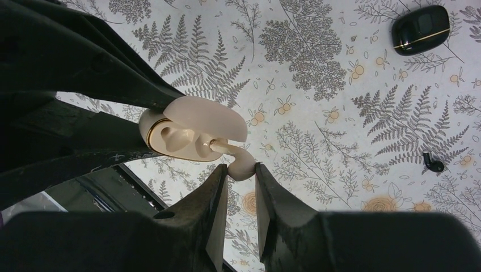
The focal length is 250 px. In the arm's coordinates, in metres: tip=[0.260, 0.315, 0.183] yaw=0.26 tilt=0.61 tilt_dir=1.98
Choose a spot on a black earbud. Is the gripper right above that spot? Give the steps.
Black earbud: pixel (435, 165)
Going straight down, the gripper lands at: (241, 168)
Gap right in the picture ≈ 0.225 m
Gap up in the picture ≈ -0.059 m
Picture right, in the arm's axes = (cos(yaw), sin(yaw)) = (cos(0.26), sin(0.26)) = (0.966, 0.257)
Picture up, in the arm's axes = (-sin(yaw), cos(yaw)) = (-0.257, 0.966)
Move = gap right * picture right + gap up * picture up = 0.225 * (0.966, 0.257) + (-0.059) * (-0.257, 0.966) = (0.233, 0.001) m
Target = tip + move = (0.260, 0.315) + (0.233, 0.001) = (0.493, 0.316) m
Length of the move = sqrt(0.233^2 + 0.001^2) = 0.233 m
Lined up (within 0.02 m)? 0.233 >= 0.02, so no
